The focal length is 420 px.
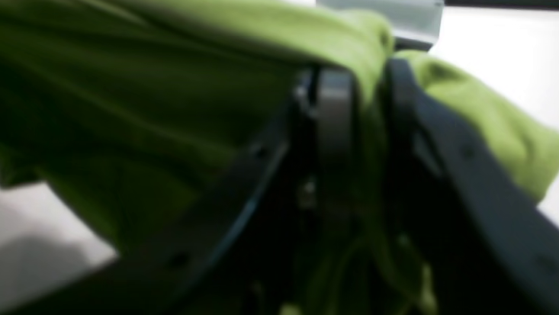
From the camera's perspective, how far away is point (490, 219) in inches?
2.38

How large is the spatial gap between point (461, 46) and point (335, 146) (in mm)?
479

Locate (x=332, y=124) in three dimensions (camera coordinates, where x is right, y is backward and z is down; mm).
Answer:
(13, -98, -8)

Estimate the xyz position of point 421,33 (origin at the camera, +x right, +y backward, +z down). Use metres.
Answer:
(0.196, -0.544, -0.171)

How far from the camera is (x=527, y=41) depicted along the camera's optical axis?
1.564 feet

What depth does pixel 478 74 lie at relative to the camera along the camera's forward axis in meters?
0.455

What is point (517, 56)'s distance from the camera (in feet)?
1.514

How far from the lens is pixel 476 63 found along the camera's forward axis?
47.0cm

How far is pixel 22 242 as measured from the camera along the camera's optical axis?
1.460 ft

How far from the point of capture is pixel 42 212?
1.536 feet

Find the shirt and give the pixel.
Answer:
(121,91)

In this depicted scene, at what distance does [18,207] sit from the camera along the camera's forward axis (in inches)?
18.94
